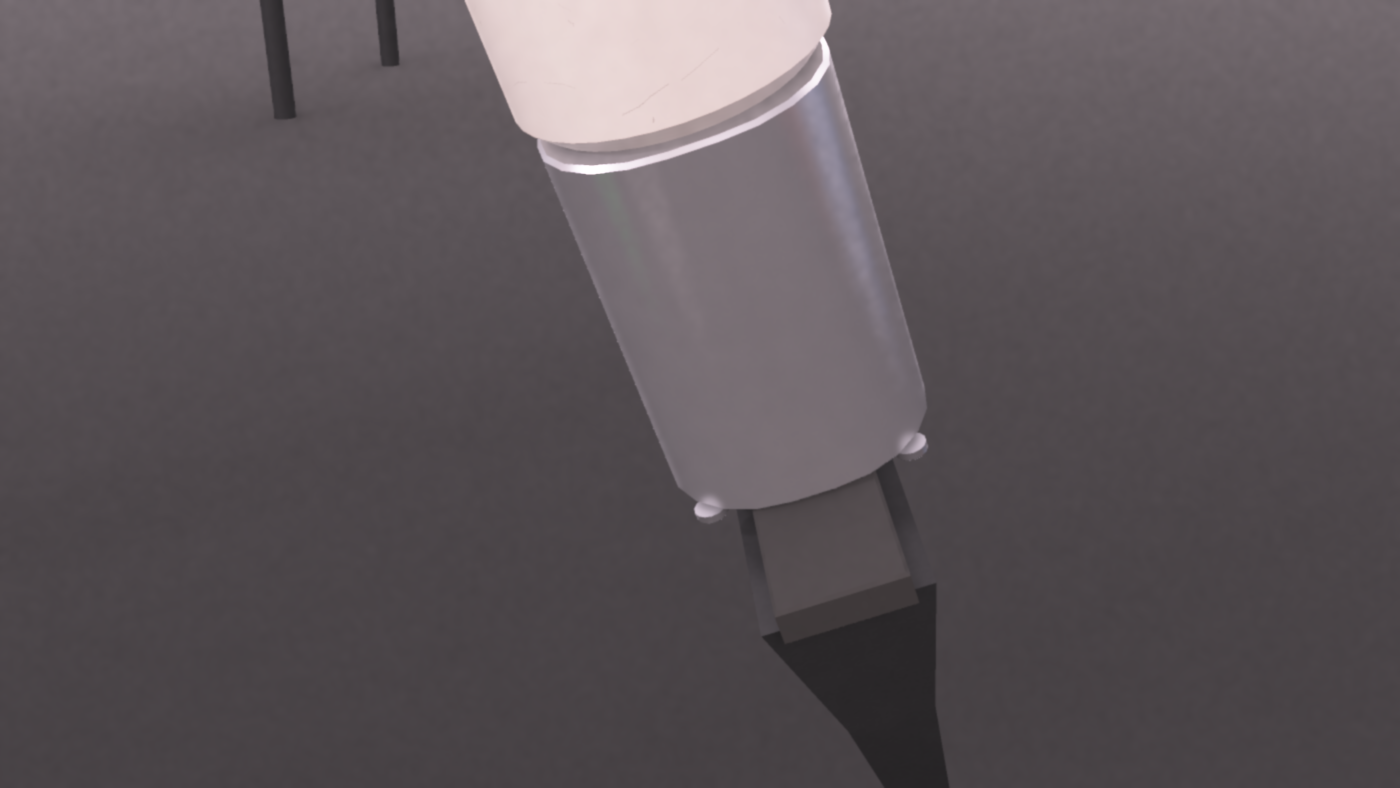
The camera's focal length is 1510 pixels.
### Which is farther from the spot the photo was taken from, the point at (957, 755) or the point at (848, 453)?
the point at (957, 755)

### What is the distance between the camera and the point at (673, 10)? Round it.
about 18 cm

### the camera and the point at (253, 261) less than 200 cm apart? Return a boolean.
true

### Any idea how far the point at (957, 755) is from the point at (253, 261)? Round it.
about 91 cm

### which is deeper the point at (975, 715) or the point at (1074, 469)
the point at (1074, 469)

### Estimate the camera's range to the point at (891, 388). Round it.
about 21 cm

